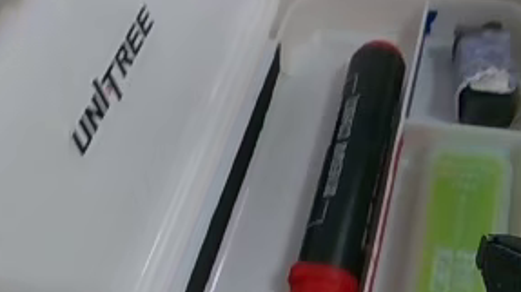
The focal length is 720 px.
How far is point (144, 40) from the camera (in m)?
0.21
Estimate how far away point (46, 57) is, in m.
0.18
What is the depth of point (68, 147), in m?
0.18
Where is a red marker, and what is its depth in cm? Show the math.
Location: (336, 214)
Endpoints: (310, 212), (369, 225)
Size in pixels = sqrt((369 - 310)**2 + (225 - 212)**2) = 60 px
Actual size ~ 1.7 cm
Distance from the camera = focal length * actual size / size in pixels = 720 * 1.7 / 60 = 20.4 cm
